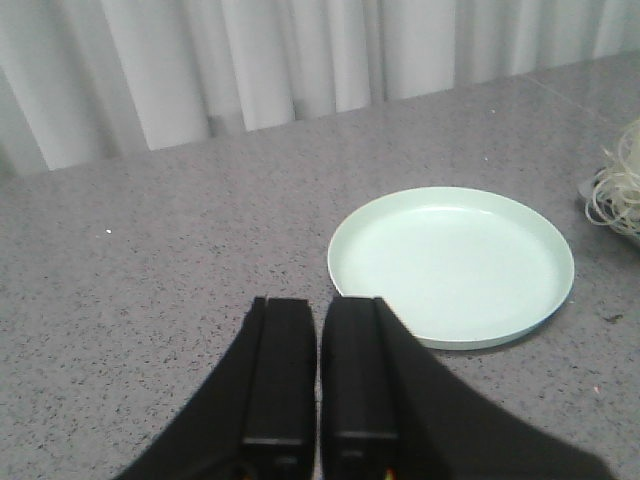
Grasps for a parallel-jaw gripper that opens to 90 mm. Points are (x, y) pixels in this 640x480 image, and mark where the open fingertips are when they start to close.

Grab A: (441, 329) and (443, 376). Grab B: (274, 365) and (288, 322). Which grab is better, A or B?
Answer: A

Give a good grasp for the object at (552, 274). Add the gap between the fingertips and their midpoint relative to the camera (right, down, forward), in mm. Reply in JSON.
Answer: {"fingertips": [[509, 323], [545, 358]], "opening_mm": 34, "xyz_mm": [137, 82, 329]}

